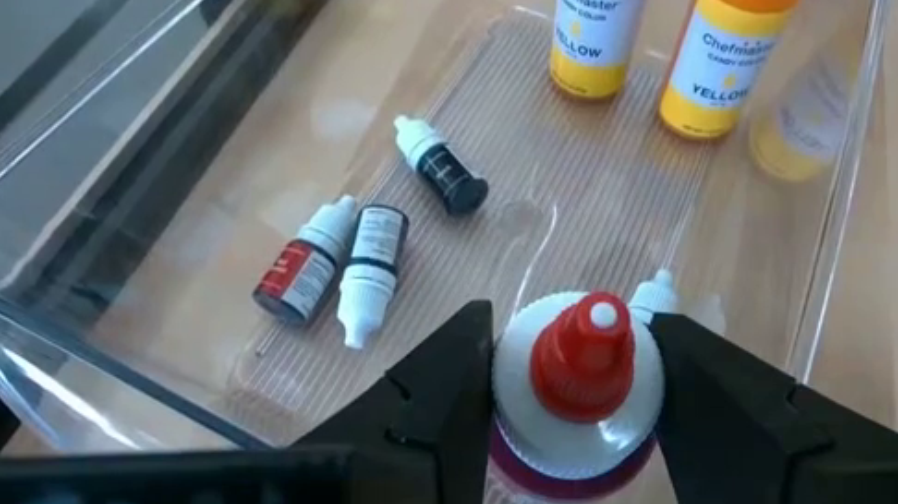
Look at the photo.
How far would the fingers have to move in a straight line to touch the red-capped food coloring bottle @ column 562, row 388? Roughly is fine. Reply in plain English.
Close to 26 mm.
